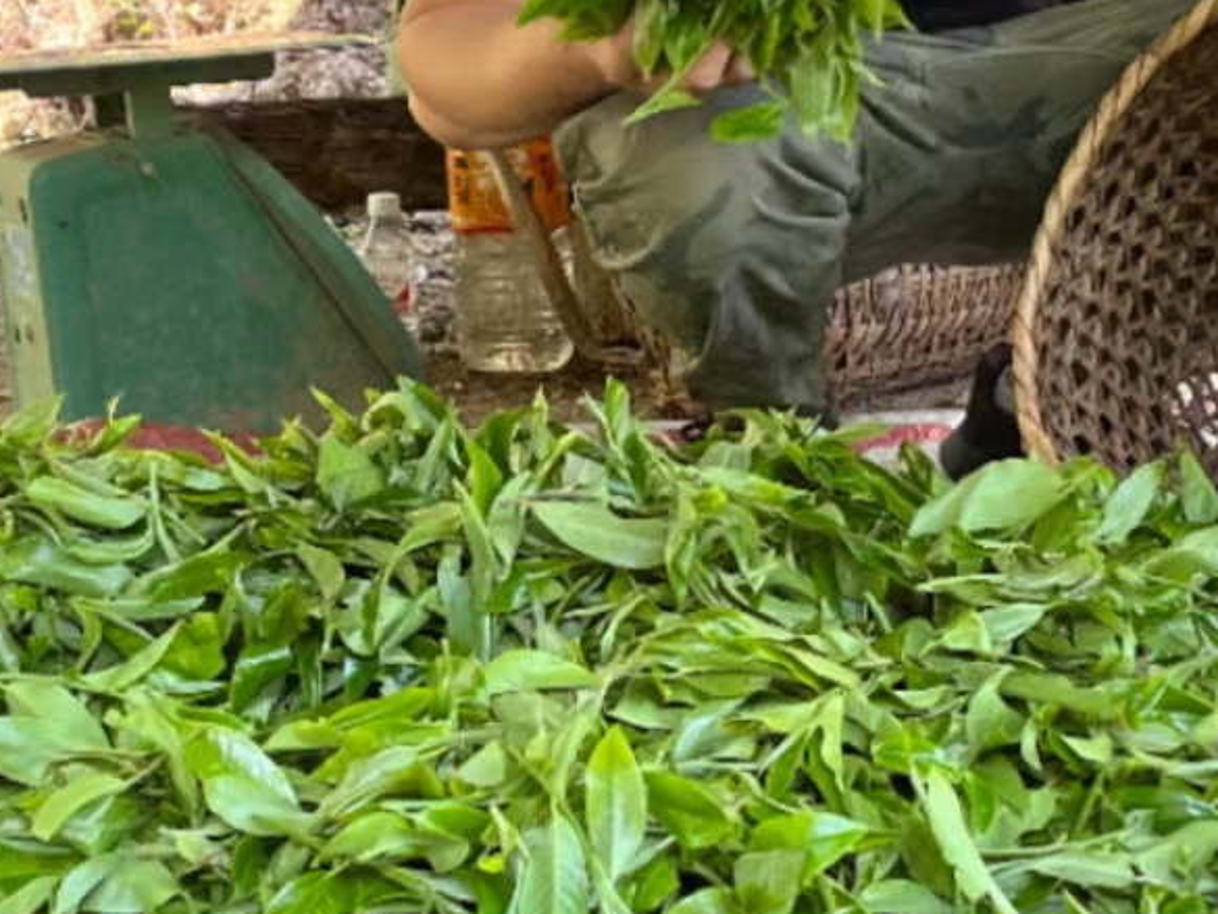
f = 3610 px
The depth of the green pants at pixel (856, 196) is 229.1 centimetres.
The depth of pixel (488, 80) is 215.9 centimetres.
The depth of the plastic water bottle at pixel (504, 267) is 310.8 centimetres.
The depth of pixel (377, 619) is 168.8 centimetres.
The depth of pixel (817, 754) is 159.2 centimetres.
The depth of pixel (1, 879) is 156.0 centimetres.
